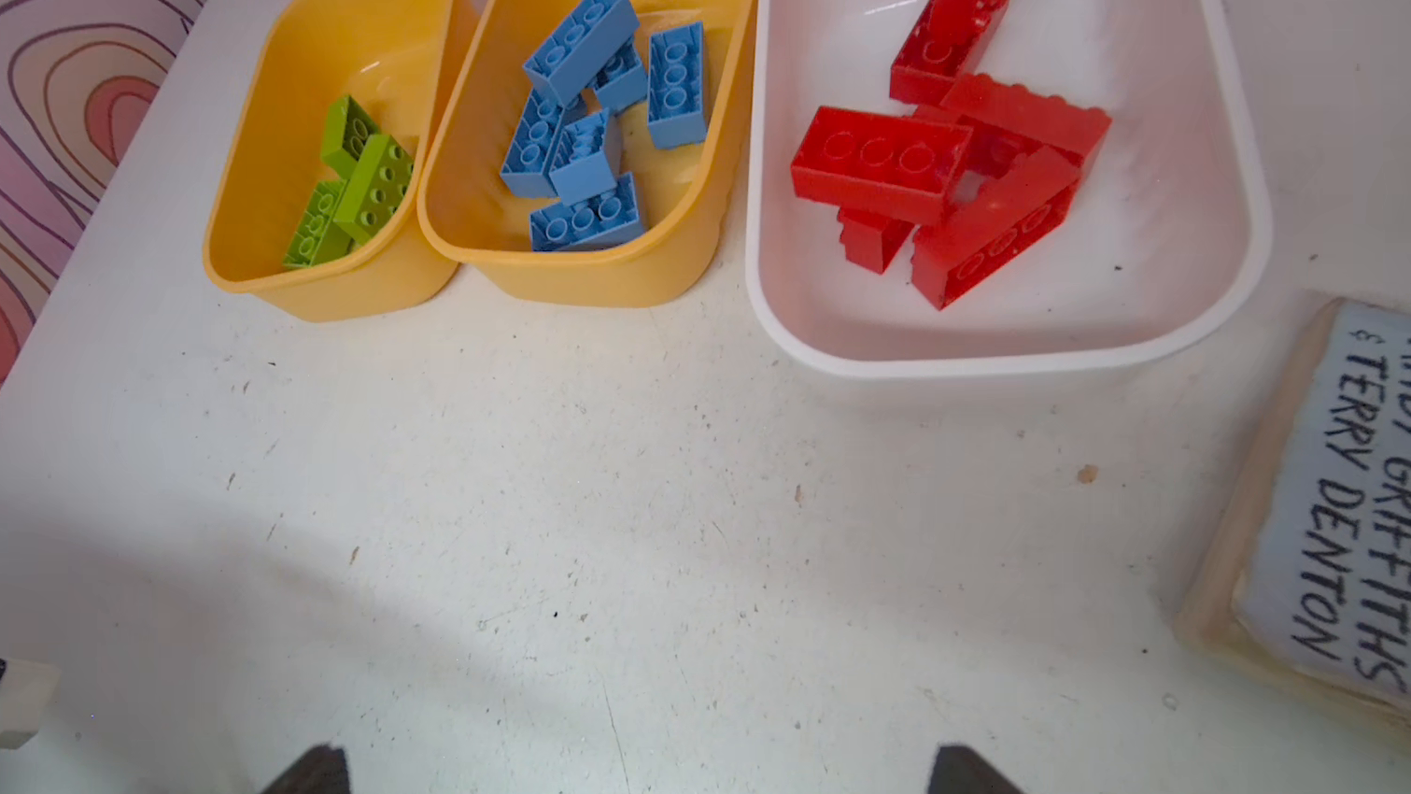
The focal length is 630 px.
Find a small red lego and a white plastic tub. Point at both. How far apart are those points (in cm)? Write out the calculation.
Small red lego: at (881, 163), depth ~ 25.9 cm
White plastic tub: at (1148, 268), depth ~ 25.3 cm
Offset in the image plane ~ 11.3 cm
Depth offset = 25.9 - 25.3 = 0.6 cm
Distance = sqrt(offset in the image plane**2 + depth offset**2) = sqrt(11.3**2 + 0.6**2) = 11.3 cm
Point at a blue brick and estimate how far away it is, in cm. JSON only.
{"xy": [594, 31], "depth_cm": 35.0}
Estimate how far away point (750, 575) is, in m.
0.277
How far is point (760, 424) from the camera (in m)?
0.298
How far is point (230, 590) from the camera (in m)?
0.379
